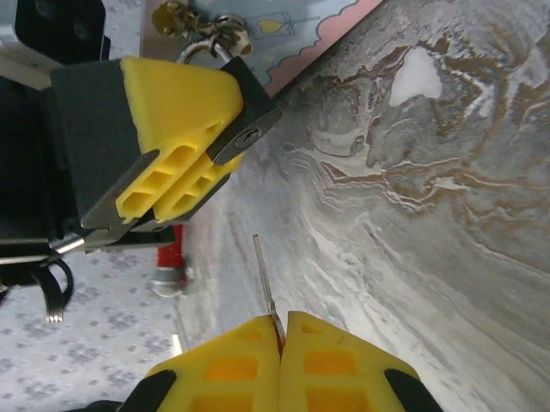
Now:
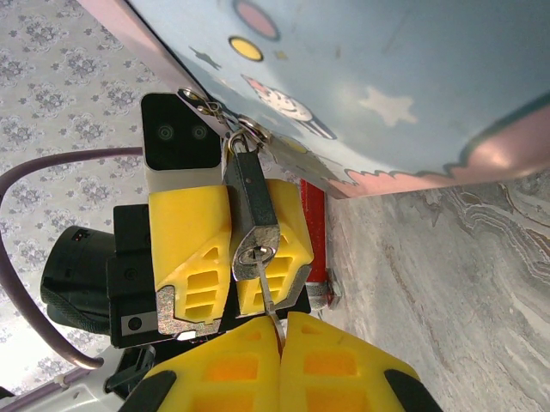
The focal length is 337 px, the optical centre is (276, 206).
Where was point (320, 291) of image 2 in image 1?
[175, 276]
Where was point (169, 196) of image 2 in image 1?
moved
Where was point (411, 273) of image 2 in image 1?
[245, 233]
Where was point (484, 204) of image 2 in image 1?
[296, 149]
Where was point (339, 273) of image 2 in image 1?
[194, 255]
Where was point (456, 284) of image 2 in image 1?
[275, 230]
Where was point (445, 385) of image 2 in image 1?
hidden
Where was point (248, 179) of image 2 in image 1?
moved
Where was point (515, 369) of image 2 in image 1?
[308, 292]
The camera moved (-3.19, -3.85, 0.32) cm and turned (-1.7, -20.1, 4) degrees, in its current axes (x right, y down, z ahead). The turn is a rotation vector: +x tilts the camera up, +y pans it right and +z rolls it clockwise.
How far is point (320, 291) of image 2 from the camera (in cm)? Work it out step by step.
In image 1: (175, 276)
Lens distortion: small
Without the rotation = (175, 276) rotated by (1.7, 20.1, -4) degrees = (301, 266)
Parallax in y = 266 - 291 = -25 px
Pixels from centre = 266 - 206 = 60 px
Depth = (focal length * move down - pixels from centre * move ahead) / parallax = (337 * (-3.85) - 60 * 0.32) / (-25) = (-1297.45 - 19.2) / (-25) = -1316.65 / (-25) = 52.7 cm
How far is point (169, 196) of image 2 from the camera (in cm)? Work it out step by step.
In image 1: it moved, so can't triangulate
Depth by eye: about 11.2 cm
